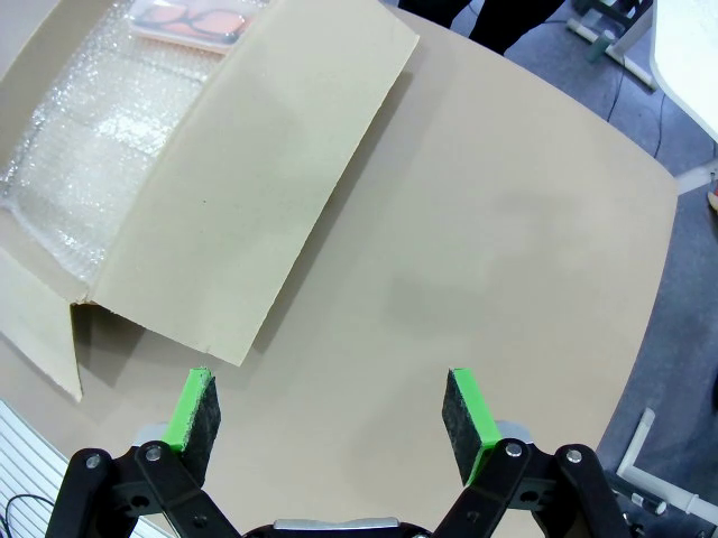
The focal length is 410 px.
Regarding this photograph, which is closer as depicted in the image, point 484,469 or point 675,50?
point 484,469

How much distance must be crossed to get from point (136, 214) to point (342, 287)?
0.178 meters

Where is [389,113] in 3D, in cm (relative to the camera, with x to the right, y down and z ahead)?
(2.9, -15.5, 36.4)

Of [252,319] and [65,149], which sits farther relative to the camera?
[65,149]

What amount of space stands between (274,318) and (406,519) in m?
0.222

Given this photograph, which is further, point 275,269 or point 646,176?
point 646,176

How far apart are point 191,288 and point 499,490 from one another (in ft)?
0.827

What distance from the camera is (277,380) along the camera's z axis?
33.6 centimetres

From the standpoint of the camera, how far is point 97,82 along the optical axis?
347 millimetres

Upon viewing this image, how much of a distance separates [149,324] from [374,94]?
0.845 ft

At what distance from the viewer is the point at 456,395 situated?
12.4 cm

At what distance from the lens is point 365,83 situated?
1.046 ft

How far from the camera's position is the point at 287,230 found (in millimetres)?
306

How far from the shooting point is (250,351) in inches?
13.28

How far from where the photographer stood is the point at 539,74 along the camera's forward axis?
134.2 cm

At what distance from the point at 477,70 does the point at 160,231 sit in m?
0.340

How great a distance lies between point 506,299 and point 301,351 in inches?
7.39

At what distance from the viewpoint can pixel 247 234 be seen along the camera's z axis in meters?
0.291

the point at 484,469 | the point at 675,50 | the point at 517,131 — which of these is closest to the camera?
the point at 484,469

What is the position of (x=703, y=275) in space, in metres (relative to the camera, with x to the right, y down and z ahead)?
(1.457, -0.008, 1.275)

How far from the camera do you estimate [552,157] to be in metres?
0.368

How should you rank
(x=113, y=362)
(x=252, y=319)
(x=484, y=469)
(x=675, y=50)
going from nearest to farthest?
(x=484, y=469), (x=252, y=319), (x=113, y=362), (x=675, y=50)

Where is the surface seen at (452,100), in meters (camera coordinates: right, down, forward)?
(0.092, -0.175, 0.369)
